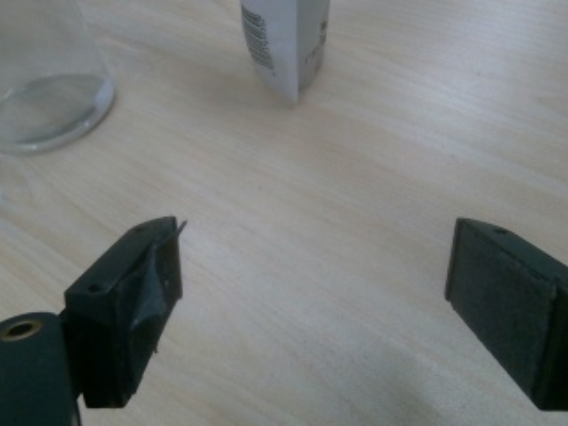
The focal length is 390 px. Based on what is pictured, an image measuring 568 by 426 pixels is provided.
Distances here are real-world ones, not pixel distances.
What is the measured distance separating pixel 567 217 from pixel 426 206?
0.181ft

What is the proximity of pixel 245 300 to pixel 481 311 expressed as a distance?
0.270 feet

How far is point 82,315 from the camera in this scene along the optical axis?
2.48 inches

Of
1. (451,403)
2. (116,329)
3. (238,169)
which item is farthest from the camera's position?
(238,169)

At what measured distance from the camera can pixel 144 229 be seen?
0.09m

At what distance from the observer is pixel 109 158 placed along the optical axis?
19.7 cm

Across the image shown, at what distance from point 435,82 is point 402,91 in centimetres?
2.1

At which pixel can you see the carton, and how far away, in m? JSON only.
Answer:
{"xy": [288, 43], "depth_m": 0.183}

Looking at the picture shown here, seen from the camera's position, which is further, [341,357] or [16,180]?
[16,180]

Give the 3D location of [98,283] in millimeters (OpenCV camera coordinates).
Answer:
(-32, 12, 65)

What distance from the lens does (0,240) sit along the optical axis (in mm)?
169

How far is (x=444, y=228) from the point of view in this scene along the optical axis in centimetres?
15.7

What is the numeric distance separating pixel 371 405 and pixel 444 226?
0.253ft

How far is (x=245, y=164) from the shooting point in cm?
18.7

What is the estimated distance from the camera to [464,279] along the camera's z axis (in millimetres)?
91

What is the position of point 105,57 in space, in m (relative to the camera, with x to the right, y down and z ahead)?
(-0.121, -0.105, 0.257)

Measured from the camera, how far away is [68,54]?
0.655 ft

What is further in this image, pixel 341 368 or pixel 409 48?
pixel 409 48
